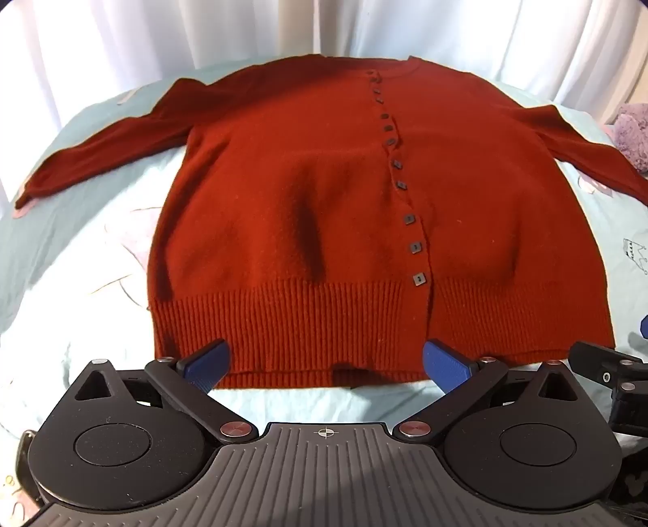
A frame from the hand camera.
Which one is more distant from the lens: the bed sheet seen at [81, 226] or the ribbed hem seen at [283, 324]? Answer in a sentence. Comparing how far the bed sheet seen at [81, 226] and the ribbed hem seen at [283, 324] are from the camera, the farther is the bed sheet.
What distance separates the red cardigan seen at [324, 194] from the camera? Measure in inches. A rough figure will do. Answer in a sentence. Looking through the camera, the red cardigan seen at [324, 194] is about 9in away.
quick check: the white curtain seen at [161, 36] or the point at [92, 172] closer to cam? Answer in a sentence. Looking at the white curtain seen at [161, 36] and the point at [92, 172], the camera sits closer to the point at [92, 172].
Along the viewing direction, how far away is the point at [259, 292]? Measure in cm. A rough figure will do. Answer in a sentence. Relative to the camera, the point at [259, 292] sits at a depth of 18cm.
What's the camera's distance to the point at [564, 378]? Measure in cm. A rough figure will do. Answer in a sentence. Seen from the camera, the point at [564, 378] lies at a depth of 7cm.
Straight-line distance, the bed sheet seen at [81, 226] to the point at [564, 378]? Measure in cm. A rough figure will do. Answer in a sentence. The bed sheet seen at [81, 226] and the point at [564, 378] sit about 42cm from each other.
